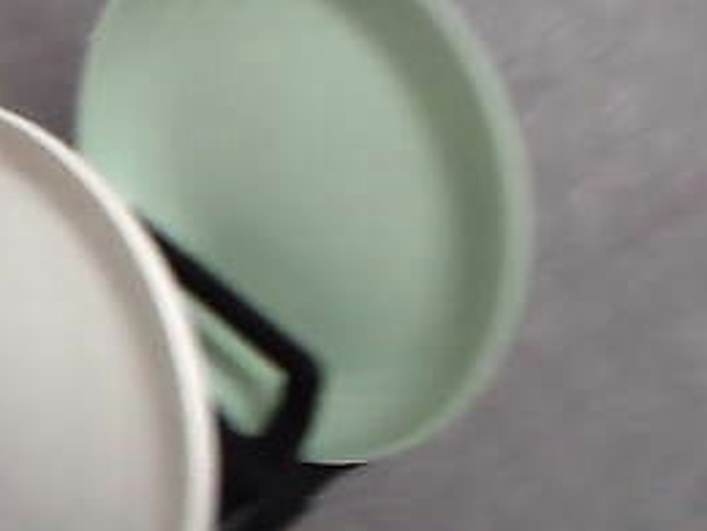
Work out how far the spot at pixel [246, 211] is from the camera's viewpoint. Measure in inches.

19.0 inches

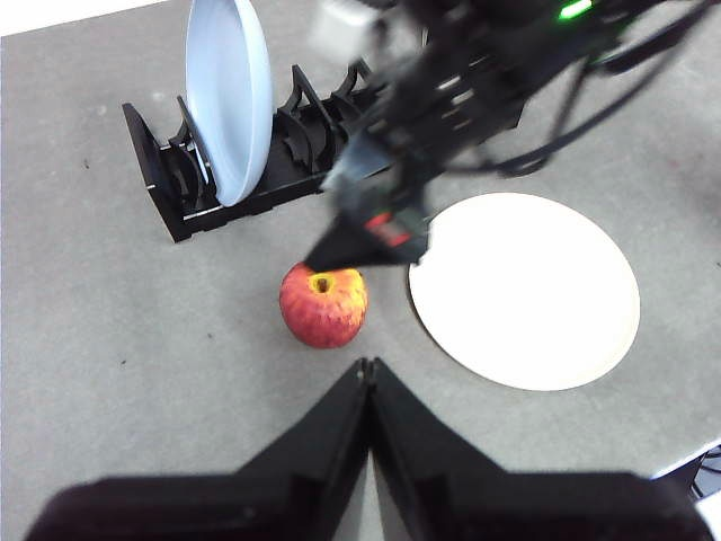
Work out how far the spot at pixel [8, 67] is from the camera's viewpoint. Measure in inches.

25.5 inches

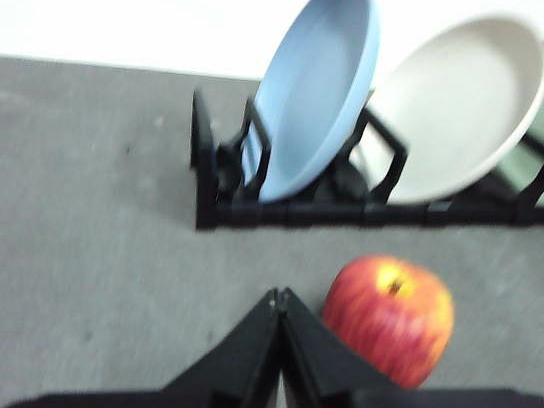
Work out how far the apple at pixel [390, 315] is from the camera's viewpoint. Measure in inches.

9.4 inches

